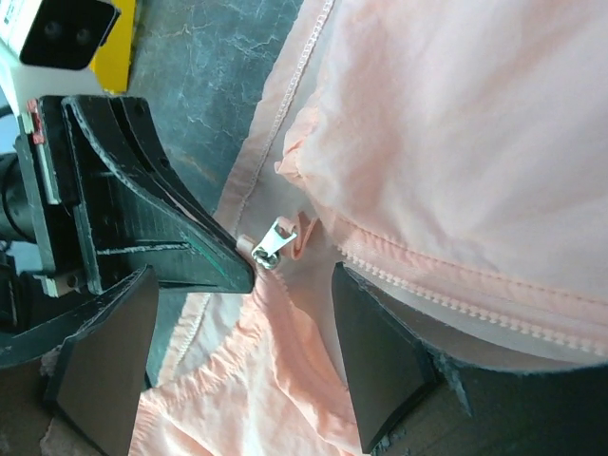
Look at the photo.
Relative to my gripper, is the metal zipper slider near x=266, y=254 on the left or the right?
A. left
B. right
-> B.
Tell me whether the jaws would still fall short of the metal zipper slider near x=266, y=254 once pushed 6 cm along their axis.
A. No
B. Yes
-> A.
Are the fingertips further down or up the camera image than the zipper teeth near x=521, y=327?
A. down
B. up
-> B.
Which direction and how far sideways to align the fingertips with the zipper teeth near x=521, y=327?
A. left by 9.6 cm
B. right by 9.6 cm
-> B.
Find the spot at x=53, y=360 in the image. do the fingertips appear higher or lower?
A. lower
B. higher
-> B.
